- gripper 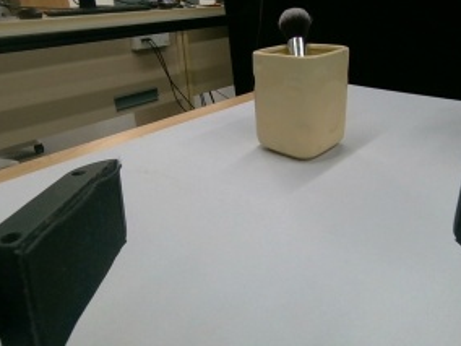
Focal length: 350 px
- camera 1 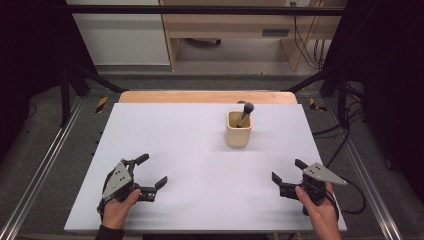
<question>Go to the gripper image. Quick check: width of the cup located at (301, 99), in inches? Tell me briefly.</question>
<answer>About 3.7 inches across.</answer>
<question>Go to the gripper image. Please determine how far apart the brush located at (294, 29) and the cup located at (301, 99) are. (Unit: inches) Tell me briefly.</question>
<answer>4.0 inches</answer>
